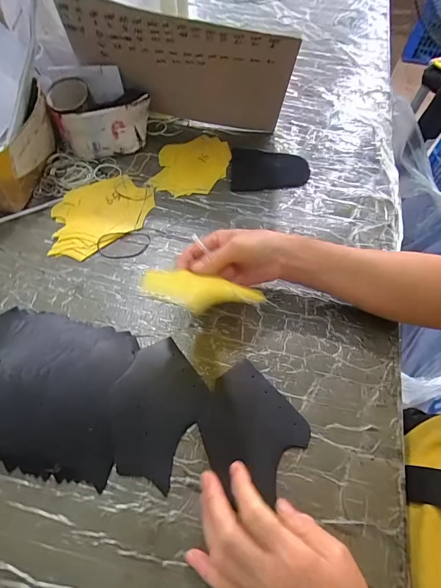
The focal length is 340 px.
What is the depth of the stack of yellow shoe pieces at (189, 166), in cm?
54.9
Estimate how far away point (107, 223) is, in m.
0.480
